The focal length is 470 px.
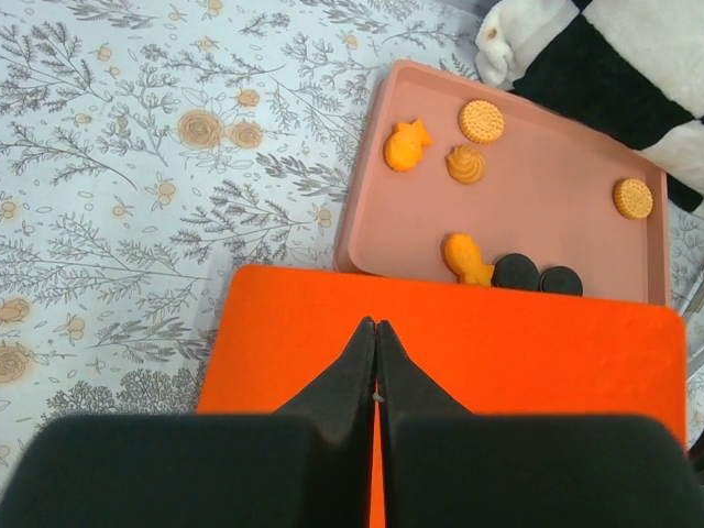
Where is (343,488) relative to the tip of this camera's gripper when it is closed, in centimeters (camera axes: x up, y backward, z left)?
(-0.4, 9.8, 0.9)

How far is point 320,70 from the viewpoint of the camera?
0.484m

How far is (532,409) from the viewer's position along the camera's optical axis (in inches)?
11.00

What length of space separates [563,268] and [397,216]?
174 mm

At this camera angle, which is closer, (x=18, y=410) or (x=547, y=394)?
(x=547, y=394)

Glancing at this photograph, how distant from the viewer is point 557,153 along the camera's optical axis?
50.2 cm

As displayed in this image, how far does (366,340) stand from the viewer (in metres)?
0.122

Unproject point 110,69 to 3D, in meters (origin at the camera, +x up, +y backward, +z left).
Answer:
(0.173, -0.437, 0.215)

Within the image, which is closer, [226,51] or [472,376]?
[472,376]

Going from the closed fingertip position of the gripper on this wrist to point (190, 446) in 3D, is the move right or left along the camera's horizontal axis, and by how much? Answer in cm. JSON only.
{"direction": "left", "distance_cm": 2.0}

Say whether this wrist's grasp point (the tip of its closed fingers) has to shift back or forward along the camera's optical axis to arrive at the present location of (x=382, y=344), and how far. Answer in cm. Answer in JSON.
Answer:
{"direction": "back", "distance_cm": 3.0}

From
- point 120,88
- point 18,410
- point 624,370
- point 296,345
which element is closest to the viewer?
point 624,370

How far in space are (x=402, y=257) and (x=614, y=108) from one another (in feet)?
0.838

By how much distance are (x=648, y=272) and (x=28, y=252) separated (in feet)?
1.928

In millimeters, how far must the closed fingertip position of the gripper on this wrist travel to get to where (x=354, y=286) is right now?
179

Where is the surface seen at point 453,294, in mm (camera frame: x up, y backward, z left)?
(-20, -309, -68)

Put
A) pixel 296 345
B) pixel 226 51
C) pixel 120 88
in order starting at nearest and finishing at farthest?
pixel 296 345, pixel 120 88, pixel 226 51

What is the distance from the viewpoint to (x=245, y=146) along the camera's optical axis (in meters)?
0.446

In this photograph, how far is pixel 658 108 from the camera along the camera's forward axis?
42.0cm

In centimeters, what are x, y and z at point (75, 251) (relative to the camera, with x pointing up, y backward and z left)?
(1.0, -39.1, 22.0)

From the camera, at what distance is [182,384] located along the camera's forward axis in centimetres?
38.3

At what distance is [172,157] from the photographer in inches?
16.87

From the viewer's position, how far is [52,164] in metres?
0.405

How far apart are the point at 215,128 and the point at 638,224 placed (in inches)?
17.96

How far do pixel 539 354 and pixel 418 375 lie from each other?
0.217m

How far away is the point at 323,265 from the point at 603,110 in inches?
12.37

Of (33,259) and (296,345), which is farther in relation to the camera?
(33,259)
